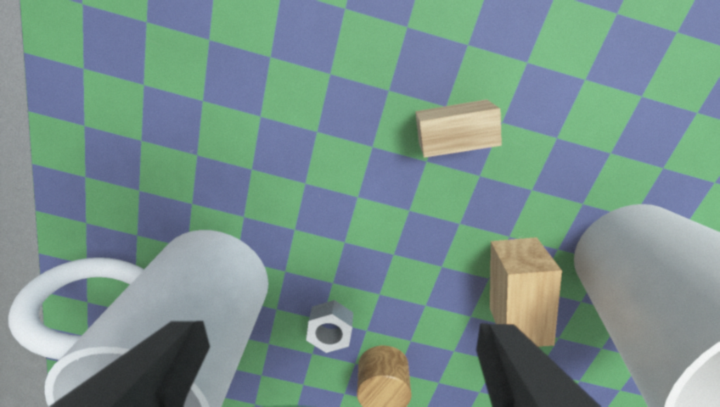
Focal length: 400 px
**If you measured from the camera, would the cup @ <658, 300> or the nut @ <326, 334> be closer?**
the cup

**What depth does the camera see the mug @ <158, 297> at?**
around 173 millimeters

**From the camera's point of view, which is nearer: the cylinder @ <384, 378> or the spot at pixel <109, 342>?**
the spot at pixel <109, 342>

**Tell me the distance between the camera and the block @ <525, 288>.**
around 198 millimeters

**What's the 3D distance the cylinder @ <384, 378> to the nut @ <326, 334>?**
around 43 millimeters

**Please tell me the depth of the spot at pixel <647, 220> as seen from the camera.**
around 193 millimeters

